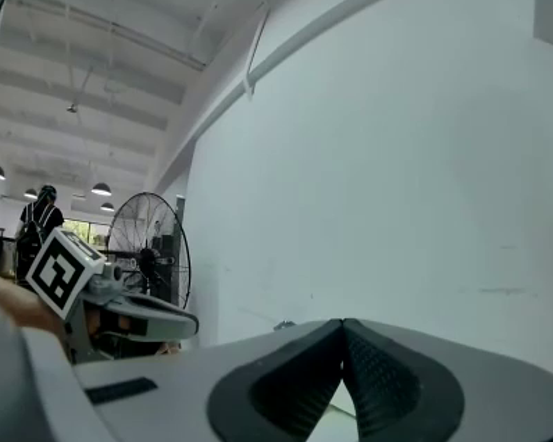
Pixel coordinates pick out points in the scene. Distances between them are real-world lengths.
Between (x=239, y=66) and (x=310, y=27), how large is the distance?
74.8 cm

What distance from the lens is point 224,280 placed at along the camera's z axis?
41.63 inches

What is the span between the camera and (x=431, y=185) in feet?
1.175

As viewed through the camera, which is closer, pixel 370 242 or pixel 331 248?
pixel 370 242

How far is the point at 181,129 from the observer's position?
8.536 ft

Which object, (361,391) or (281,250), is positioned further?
(281,250)

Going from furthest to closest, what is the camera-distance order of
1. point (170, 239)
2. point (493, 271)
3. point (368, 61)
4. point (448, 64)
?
1. point (170, 239)
2. point (368, 61)
3. point (448, 64)
4. point (493, 271)

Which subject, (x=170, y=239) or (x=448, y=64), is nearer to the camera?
(x=448, y=64)

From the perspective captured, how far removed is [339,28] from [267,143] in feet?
1.990

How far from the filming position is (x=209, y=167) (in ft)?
4.969

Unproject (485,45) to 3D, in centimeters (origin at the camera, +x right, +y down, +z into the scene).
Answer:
(47.0, -45.6, 25.1)

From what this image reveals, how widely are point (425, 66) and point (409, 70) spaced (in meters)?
0.050

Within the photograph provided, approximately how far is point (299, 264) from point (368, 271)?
24.4 cm

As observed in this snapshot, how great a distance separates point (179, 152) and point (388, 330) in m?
2.652

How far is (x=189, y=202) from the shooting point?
5.834 feet

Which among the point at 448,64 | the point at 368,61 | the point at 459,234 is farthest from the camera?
the point at 368,61

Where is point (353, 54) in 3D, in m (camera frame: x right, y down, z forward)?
(0.236, -0.605, 0.603)

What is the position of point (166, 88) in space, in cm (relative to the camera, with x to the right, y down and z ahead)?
(-189.7, -207.0, 309.9)

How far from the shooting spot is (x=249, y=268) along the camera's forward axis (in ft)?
2.880

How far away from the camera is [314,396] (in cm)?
8.0

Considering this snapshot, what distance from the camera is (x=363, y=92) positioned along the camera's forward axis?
1.790ft

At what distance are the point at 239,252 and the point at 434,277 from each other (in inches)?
31.04

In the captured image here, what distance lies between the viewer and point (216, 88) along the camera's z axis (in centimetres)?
172.4
